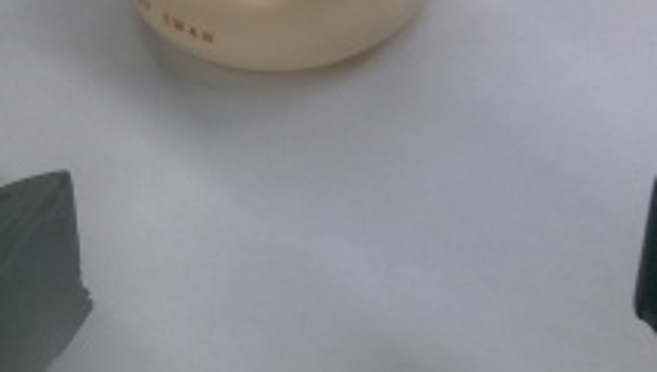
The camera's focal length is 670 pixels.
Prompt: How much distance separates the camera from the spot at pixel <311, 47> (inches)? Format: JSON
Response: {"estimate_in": 7.4}

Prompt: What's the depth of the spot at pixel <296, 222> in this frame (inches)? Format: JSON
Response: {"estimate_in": 6.9}

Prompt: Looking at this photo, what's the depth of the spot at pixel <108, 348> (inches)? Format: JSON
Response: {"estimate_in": 6.1}

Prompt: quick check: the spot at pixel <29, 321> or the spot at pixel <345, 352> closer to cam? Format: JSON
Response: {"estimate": "spot at pixel <29, 321>"}

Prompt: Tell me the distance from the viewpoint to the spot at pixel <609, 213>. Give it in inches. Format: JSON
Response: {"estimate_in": 6.9}

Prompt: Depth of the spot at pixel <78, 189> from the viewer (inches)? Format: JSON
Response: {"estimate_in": 7.1}

